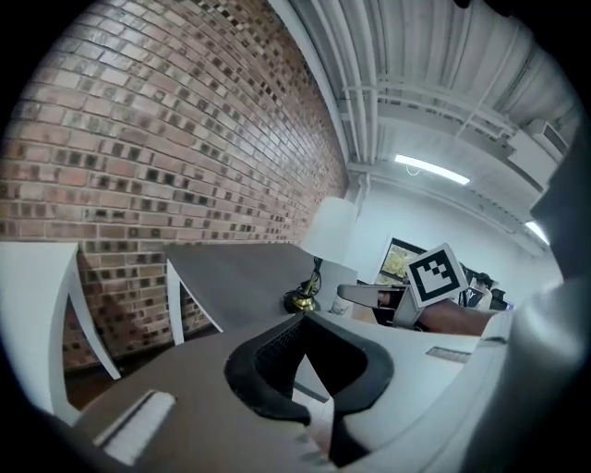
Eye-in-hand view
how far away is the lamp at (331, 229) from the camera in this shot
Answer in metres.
0.357
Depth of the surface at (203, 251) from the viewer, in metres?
0.609
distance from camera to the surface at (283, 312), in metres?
0.406
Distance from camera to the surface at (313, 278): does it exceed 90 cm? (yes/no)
no
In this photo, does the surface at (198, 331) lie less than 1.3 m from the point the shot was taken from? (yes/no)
yes
